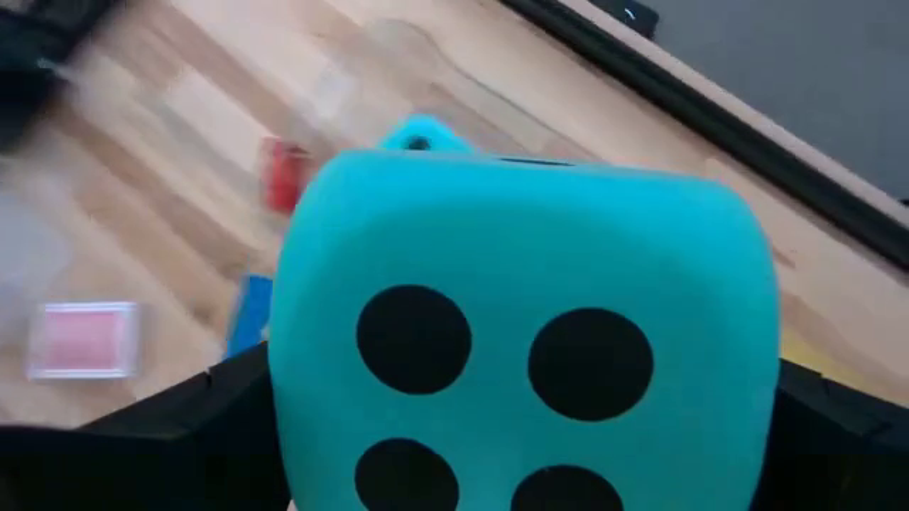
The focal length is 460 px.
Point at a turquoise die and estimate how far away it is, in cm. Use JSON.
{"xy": [516, 243], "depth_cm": 6.4}
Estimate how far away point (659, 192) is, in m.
0.06
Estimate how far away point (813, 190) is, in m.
0.36
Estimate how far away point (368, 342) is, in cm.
6.9
